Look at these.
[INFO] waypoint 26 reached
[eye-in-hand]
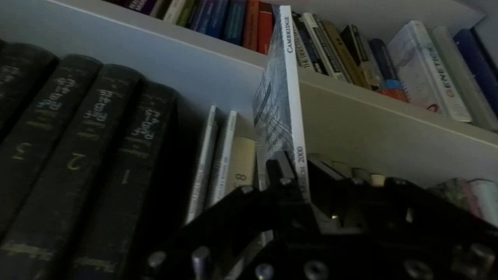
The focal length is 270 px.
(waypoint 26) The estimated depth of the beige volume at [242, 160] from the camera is 0.384 m.
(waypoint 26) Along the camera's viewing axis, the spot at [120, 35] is 0.278 m out.
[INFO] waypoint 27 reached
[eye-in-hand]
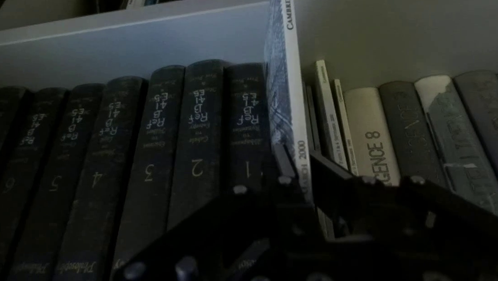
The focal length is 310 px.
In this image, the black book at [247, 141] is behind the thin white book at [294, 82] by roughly 0.145 m.
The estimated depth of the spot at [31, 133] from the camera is 0.347 m.
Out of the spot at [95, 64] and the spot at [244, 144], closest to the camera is the spot at [244, 144].
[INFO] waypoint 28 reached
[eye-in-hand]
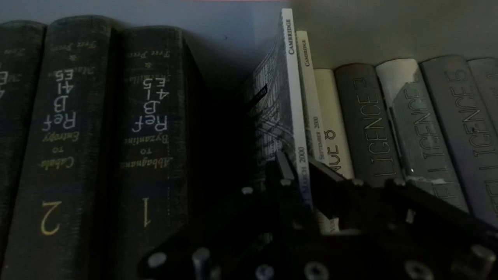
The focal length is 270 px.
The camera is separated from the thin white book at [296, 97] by 0.148 m.
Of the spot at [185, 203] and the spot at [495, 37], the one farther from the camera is the spot at [495, 37].
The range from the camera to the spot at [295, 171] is 0.140 m.
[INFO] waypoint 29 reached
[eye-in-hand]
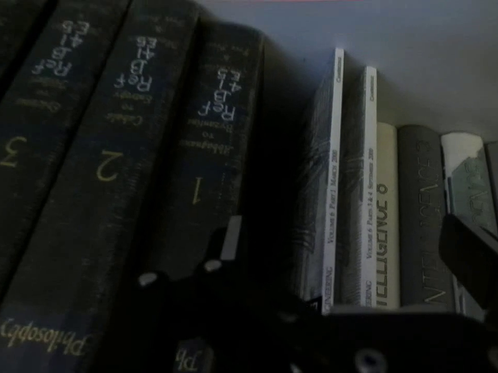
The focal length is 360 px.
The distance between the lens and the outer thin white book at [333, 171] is 0.203 m.
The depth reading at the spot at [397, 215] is 0.270 m.
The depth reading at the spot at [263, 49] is 0.247 m.
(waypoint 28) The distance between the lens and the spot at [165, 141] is 0.159 m.
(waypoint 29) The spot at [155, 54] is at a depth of 0.214 m.
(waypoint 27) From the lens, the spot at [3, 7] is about 0.455 m away.
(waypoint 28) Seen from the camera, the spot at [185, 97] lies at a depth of 0.176 m.
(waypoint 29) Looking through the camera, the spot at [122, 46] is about 0.219 m away.
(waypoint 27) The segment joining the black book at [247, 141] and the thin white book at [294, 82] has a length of 0.150 m.
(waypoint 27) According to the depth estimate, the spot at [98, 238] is 0.269 m from the camera.
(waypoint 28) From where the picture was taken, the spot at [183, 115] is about 0.169 m away.
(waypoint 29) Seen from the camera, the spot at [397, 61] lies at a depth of 0.245 m.
